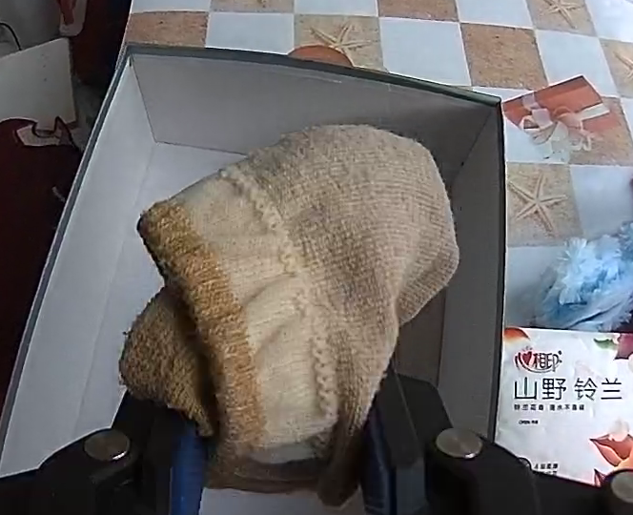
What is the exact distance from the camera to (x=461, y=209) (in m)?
0.330

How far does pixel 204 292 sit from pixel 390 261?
0.108 ft

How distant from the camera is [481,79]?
16.24 inches

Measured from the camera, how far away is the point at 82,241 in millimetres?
272

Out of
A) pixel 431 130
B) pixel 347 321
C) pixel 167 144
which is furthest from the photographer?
pixel 167 144

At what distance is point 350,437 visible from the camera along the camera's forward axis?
93 mm

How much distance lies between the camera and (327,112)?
0.316 meters

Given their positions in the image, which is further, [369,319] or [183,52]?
[183,52]

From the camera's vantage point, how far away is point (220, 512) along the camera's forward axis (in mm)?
299

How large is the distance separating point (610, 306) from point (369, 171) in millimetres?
277

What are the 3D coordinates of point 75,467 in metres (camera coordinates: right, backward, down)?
(-0.033, -0.074, 0.031)

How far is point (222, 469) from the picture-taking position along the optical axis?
94 mm

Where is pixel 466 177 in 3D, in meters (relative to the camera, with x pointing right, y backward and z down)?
(0.086, -0.325, -0.044)

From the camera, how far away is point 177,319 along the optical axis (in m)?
0.088

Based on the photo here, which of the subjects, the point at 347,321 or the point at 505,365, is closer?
the point at 347,321

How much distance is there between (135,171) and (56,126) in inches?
14.58

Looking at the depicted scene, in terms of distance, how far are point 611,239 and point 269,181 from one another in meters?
0.286

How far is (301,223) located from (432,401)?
0.122 feet

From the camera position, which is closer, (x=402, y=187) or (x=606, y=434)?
(x=402, y=187)

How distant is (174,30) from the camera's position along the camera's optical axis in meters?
0.408

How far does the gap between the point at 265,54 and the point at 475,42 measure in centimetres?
21.3

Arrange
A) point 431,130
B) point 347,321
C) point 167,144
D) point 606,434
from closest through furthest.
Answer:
point 347,321, point 606,434, point 431,130, point 167,144

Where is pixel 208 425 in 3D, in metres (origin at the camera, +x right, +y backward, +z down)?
(-0.016, -0.087, 0.026)
